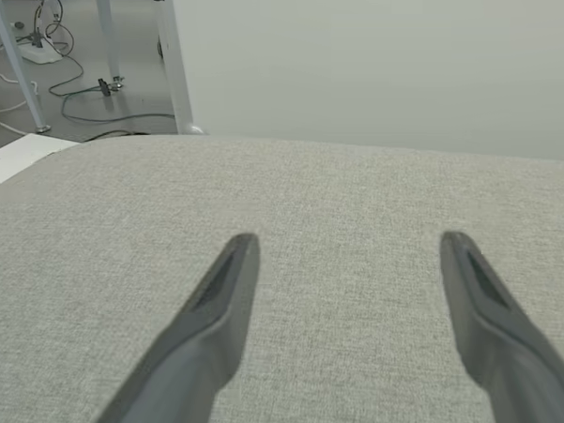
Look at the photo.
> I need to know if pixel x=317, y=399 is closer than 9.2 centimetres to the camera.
nope
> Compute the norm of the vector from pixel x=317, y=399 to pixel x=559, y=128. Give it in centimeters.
54.1
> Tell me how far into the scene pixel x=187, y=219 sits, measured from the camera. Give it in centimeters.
31.0
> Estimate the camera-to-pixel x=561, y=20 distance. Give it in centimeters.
49.5
